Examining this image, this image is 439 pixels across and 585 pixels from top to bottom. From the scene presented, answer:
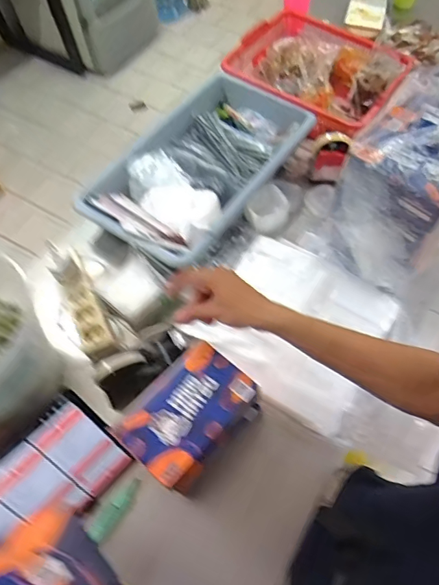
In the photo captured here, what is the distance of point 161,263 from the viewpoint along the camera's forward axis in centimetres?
84.1

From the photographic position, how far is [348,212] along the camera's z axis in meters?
0.771

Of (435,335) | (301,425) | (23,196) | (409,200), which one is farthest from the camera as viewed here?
(23,196)

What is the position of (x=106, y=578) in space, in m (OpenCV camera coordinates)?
(-0.098, 0.253, 0.402)

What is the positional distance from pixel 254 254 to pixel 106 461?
46.0 centimetres

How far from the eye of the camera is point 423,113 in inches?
28.50

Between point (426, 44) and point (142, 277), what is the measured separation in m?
1.058

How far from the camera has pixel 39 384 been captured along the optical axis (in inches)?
28.99

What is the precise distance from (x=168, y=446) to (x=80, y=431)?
0.181 m

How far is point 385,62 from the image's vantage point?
112.5cm

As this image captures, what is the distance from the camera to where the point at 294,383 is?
757 millimetres

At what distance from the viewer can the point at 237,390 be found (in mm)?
616

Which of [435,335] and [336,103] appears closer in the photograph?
[336,103]

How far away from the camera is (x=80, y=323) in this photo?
850 mm

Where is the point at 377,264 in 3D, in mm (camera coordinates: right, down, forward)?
(295, -52, 812)

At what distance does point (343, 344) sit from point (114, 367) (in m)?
0.365

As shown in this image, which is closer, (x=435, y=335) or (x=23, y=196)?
(x=435, y=335)

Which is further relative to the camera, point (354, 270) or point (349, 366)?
point (354, 270)

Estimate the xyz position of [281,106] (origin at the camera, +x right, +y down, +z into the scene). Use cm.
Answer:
(14.9, -43.8, 107.1)

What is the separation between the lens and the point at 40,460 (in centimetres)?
67.8

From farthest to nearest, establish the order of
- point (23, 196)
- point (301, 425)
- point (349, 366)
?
1. point (23, 196)
2. point (301, 425)
3. point (349, 366)

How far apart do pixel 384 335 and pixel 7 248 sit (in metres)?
1.877

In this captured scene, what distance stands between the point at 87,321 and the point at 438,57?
116.2cm
